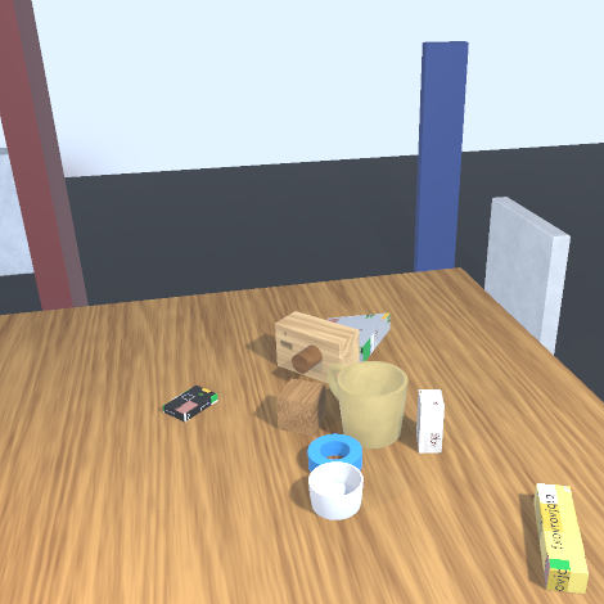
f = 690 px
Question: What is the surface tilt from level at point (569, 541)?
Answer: 0 deg.

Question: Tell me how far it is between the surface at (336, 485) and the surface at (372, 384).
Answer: 5.6 inches.

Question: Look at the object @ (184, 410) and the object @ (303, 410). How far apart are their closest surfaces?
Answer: 3.7 inches.

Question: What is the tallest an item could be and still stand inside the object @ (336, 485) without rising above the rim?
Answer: 0.9 inches.

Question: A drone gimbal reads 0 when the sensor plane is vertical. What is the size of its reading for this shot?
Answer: 25 deg.

